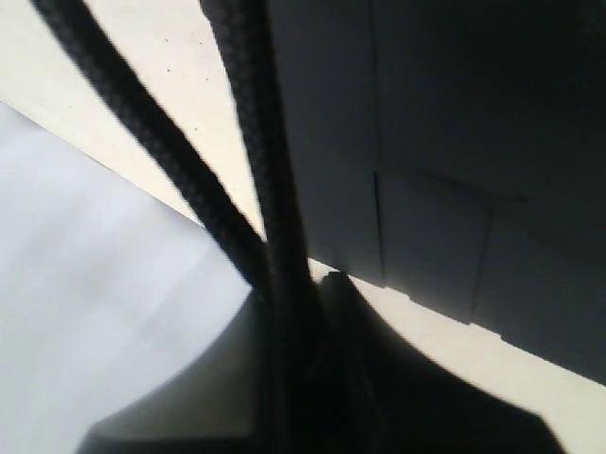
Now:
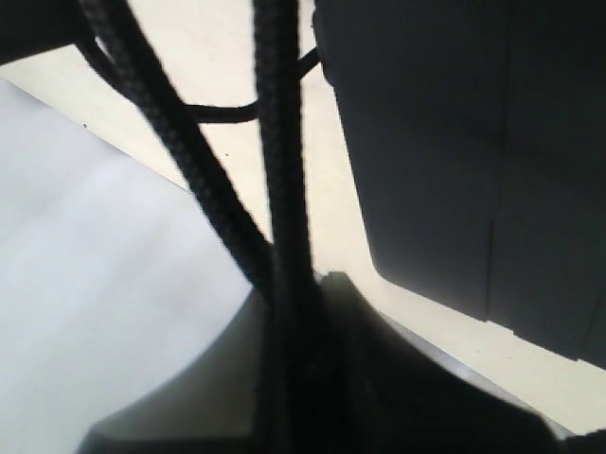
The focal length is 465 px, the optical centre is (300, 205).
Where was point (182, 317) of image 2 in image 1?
[95, 300]
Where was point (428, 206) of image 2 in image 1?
[317, 159]
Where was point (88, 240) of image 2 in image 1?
out of view
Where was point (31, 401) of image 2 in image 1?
out of view
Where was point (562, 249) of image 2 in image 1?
[443, 199]
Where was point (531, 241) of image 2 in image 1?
[414, 193]
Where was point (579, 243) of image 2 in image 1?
[456, 191]
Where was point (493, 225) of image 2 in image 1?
[378, 177]
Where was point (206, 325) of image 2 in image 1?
[122, 309]
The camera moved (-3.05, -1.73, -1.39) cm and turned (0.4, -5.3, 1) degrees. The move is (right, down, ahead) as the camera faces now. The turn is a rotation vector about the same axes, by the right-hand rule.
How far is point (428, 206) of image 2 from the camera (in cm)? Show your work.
Same point in image 1: (317, 159)
Lens distortion: small
Without the rotation = (317, 159) rotated by (-0.4, 5.3, -1) degrees = (360, 161)
Shift in x = 360 - 428 = -68 px
Pixels from centre = 360 - 300 = 60 px
Depth = (focal length * move right - pixels from centre * move ahead) / shift = (465 * (-3.05) - 60 * (-1.39)) / (-68) = (-1418.25 - (-83.4)) / (-68) = -1334.85 / (-68) = 19.6 cm
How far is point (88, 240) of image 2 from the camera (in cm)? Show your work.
Same point in image 1: out of view, so can't triangulate
Depth: about 51.1 cm
